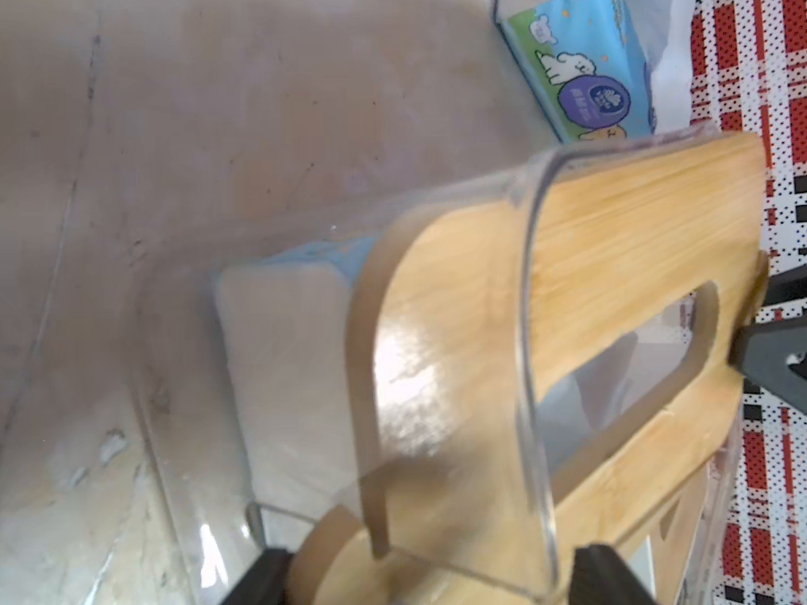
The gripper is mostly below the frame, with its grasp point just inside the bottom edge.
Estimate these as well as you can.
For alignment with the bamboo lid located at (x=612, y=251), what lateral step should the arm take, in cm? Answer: Roughly 3.9 centimeters right for the bamboo lid located at (x=612, y=251).
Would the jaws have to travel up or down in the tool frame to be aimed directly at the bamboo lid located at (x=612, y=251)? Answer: In the gripper frame, pointing straight at the bamboo lid located at (x=612, y=251) requires the gripper to move up.
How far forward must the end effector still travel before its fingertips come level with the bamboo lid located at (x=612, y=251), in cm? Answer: Still 4.4 centimeters.
